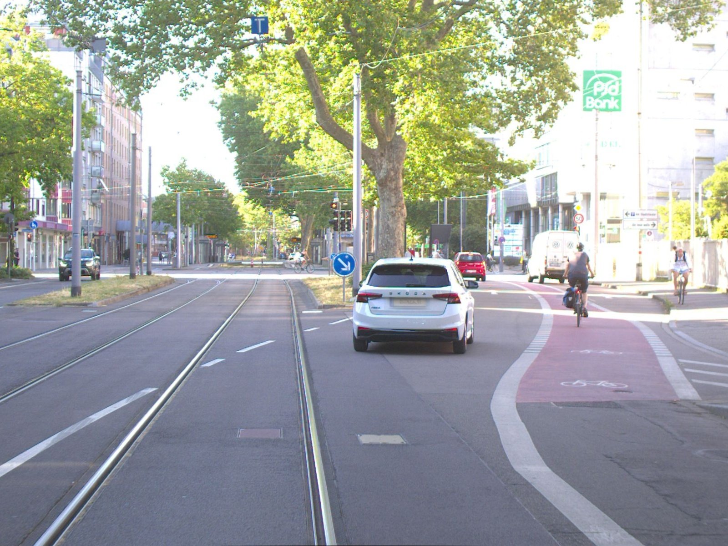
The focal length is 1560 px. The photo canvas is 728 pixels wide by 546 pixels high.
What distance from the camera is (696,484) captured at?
1057cm

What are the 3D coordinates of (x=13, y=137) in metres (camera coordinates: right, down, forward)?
(-16.91, -6.52, 74.99)

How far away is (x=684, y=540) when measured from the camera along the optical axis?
8.56 meters

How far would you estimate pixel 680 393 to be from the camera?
59.0ft

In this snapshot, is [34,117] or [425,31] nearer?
[425,31]

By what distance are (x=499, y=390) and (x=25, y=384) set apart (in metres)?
5.38

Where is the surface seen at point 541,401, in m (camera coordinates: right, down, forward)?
(1.87, 1.34, 16.44)

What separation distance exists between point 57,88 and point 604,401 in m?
64.4

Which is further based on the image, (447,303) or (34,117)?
(34,117)

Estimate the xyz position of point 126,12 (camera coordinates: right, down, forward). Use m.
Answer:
(-7.83, -8.53, 51.29)

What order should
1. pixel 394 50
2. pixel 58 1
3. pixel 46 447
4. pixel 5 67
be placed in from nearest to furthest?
pixel 46 447
pixel 394 50
pixel 58 1
pixel 5 67

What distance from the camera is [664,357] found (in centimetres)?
2348

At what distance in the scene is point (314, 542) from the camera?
8328mm

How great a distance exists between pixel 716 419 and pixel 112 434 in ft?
19.8

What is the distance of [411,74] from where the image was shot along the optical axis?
4539cm

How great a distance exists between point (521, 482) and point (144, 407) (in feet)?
17.8

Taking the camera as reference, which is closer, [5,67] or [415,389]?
[415,389]

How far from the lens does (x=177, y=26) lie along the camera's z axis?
2003 inches

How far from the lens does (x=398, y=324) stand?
22.7 metres

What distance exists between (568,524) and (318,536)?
1.49 m

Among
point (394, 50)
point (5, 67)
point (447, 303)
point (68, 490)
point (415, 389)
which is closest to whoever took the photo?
point (68, 490)

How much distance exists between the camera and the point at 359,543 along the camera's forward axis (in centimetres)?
827

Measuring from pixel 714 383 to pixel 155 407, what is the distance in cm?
758
